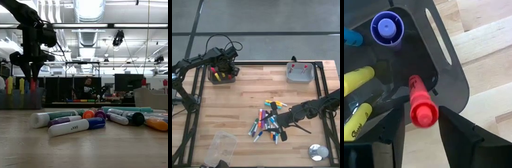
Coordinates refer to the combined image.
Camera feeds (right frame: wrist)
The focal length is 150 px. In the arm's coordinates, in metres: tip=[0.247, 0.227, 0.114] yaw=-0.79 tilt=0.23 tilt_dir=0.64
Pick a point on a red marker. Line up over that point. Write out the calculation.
Red marker: pixel (421, 102)
Going straight down, the gripper lands at: (423, 111)
Error right in the picture ≈ -0.003 m
Error up in the picture ≈ 0.010 m
Picture right, in the arm's axes = (cos(yaw), sin(yaw)) = (cos(-0.79), sin(-0.79)) = (0.704, -0.710)
Picture up, in the arm's axes = (-sin(yaw), cos(yaw)) = (0.710, 0.704)
Move = error right × picture right + error up × picture up = -0.003 × (0.704, -0.710) + 0.010 × (0.710, 0.704) = (0.005, 0.009) m
Goal = tip + move = (0.247, 0.227) + (0.005, 0.009) = (0.252, 0.236) m
Length of the move = √(0.005² + 0.009²) = 0.010 m
Already lined up (within 0.02 m)? 0.010 < 0.02, so yes
